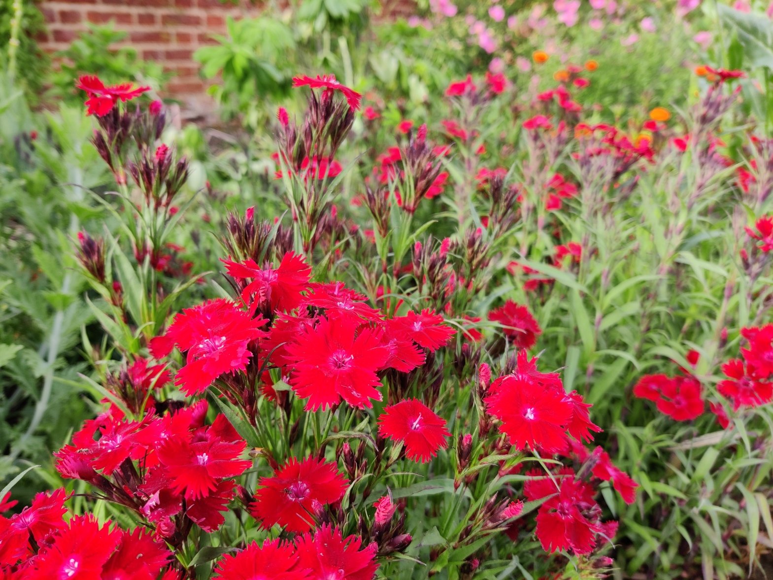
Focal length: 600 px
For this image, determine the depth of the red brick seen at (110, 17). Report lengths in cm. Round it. 267
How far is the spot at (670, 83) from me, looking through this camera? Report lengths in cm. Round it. 324
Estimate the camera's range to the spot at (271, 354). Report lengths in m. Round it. 0.77
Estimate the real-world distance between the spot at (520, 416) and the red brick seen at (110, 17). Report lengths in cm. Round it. 273
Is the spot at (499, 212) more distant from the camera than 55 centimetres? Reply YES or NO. YES
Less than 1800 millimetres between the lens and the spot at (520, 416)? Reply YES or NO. YES
